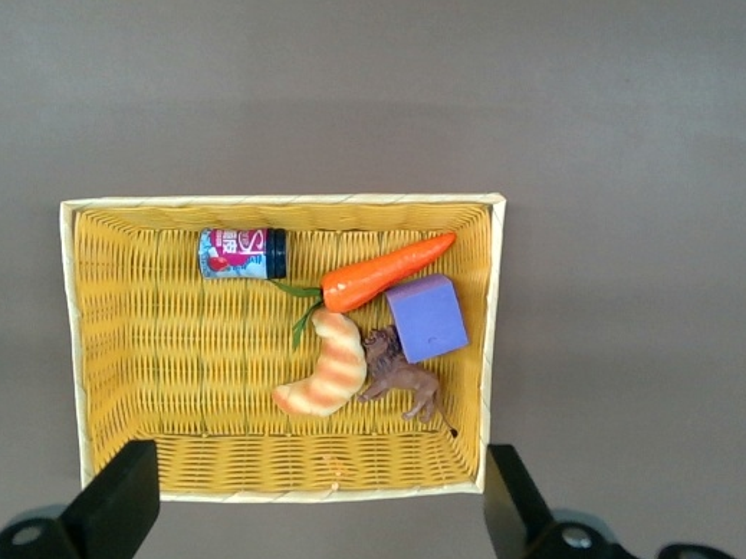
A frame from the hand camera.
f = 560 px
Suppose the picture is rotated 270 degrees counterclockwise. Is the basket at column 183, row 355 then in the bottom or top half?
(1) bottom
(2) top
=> 2
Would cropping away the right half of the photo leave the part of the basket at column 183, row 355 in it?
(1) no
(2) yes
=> 2
